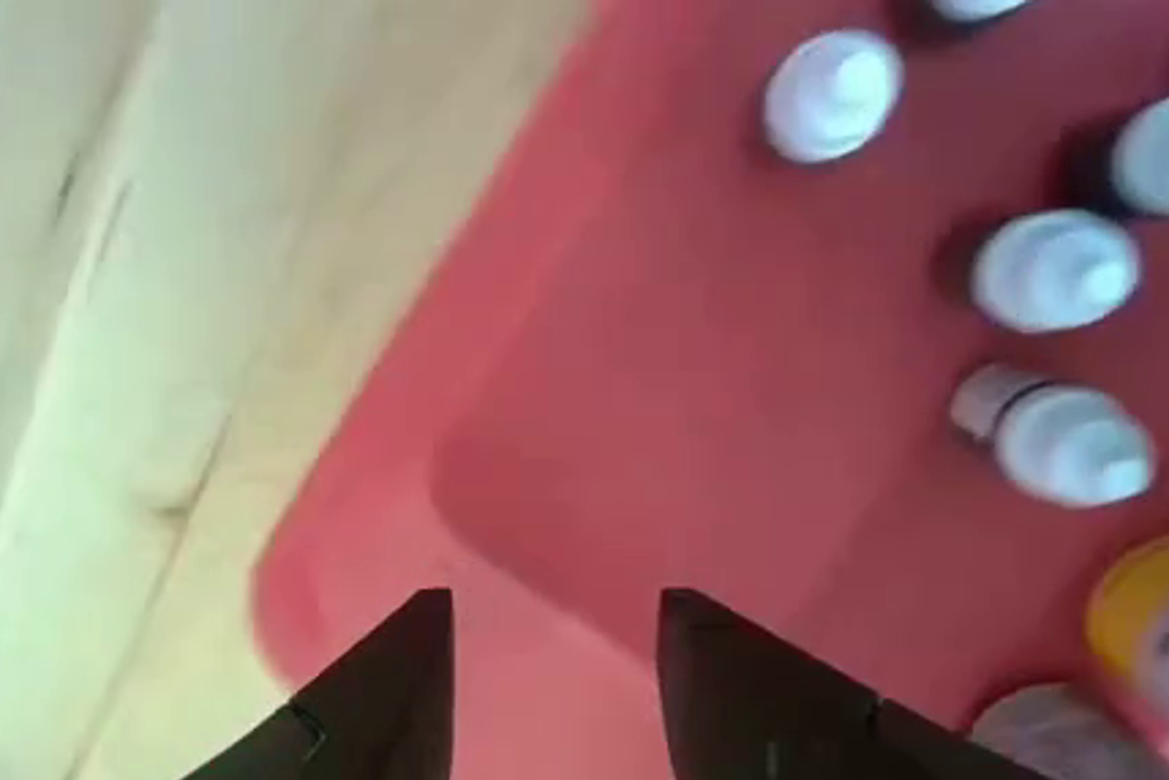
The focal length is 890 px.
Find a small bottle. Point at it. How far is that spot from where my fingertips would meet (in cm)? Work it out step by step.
Where the fingertips would meet: at (574, 639), depth ≈ 10.9 cm
Small bottle: at (1072, 445), depth ≈ 13.6 cm
Ahead = object depth - fingertip depth = 13.6 - 10.9 = 2.7 cm
Right of the fingertips ≈ 7.9 cm
Down from the fingertips ≈ -2.5 cm
Distance = sqrt(ahead^2 + right^2 + down^2) = sqrt(2.7^2 + 7.9^2 + (-2.5)^2) = 8.7 cm
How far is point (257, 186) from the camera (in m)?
0.187
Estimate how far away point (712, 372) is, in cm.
18.2
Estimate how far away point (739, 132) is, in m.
0.169
